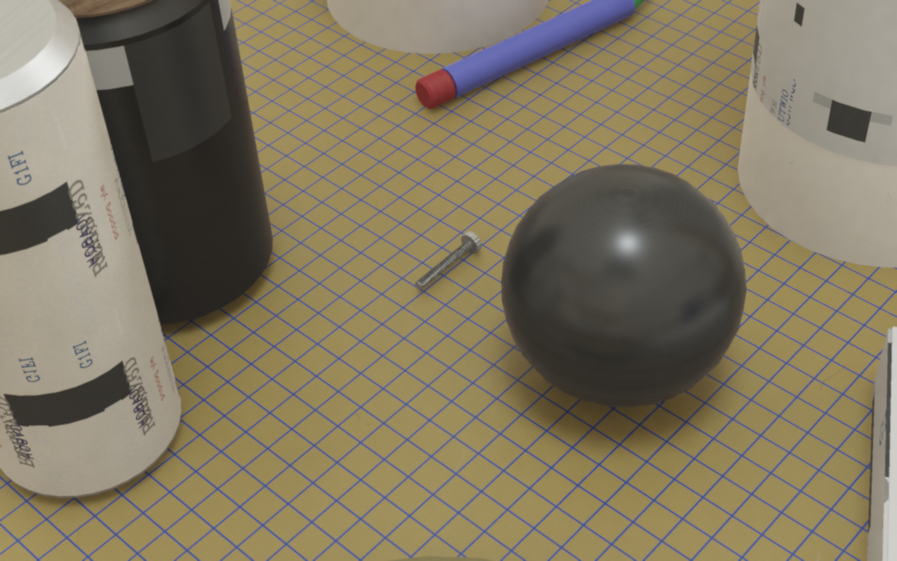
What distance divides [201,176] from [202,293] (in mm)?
42

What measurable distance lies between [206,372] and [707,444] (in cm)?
14.7

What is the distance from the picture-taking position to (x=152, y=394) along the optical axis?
36.3 cm

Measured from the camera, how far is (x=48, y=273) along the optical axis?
314 mm

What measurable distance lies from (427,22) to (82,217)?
0.734ft

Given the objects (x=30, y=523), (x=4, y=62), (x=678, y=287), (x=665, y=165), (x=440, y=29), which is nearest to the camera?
(x=4, y=62)

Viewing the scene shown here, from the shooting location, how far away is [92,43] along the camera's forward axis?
341 mm

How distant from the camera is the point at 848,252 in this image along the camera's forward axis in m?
0.423

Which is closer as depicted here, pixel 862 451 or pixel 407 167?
pixel 862 451

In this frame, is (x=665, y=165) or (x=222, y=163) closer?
(x=222, y=163)

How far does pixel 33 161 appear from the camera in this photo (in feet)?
0.967

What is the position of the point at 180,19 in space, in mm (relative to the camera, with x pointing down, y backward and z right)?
(-67, -348, -68)

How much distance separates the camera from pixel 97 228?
1.046ft

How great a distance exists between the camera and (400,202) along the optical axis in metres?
0.455

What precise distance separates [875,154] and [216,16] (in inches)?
7.53

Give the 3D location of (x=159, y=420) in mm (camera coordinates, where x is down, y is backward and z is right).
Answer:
(38, -370, -78)

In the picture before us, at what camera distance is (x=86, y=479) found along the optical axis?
363mm
